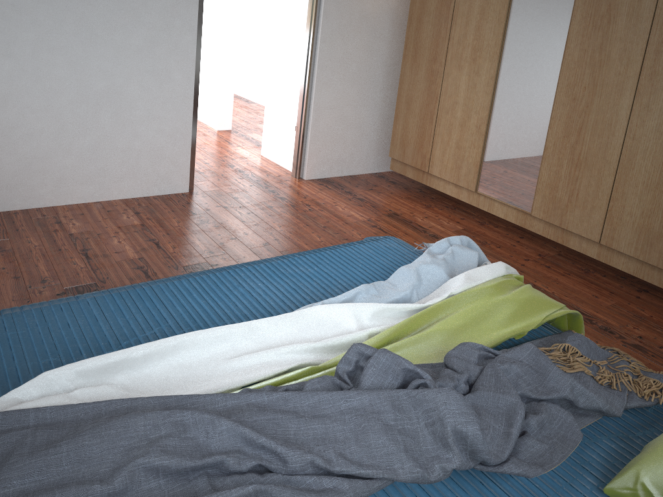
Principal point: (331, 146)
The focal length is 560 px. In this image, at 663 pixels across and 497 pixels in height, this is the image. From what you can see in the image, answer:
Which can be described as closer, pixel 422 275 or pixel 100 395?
pixel 100 395

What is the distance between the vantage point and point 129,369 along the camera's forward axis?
1.43m

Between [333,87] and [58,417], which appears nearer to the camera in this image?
[58,417]

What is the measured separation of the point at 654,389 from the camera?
1588 millimetres

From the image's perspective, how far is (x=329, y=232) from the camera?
3.41 metres

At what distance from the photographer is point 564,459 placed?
1.28 m

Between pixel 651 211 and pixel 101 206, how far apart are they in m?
3.05

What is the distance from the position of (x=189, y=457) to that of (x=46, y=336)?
78cm

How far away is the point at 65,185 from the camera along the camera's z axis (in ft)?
11.0

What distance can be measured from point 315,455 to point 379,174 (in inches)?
145

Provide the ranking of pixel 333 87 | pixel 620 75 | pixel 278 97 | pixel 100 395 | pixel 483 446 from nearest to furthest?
1. pixel 483 446
2. pixel 100 395
3. pixel 620 75
4. pixel 333 87
5. pixel 278 97

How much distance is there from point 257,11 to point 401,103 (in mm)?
3585

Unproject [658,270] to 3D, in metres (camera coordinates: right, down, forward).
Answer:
(1.67, 0.64, 2.88)

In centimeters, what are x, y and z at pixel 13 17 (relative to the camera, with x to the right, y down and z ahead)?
(-167, -67, 297)

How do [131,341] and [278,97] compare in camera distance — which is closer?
[131,341]

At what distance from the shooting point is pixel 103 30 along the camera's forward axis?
10.6ft

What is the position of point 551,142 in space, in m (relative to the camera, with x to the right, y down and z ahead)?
(1.28, -0.02, 3.29)

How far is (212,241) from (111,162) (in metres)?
0.89

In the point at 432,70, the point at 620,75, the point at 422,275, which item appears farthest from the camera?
the point at 432,70

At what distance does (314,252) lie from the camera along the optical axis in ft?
7.89

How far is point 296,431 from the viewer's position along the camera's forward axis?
3.92ft

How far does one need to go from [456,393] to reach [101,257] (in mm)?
2099

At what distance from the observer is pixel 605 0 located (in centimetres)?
300
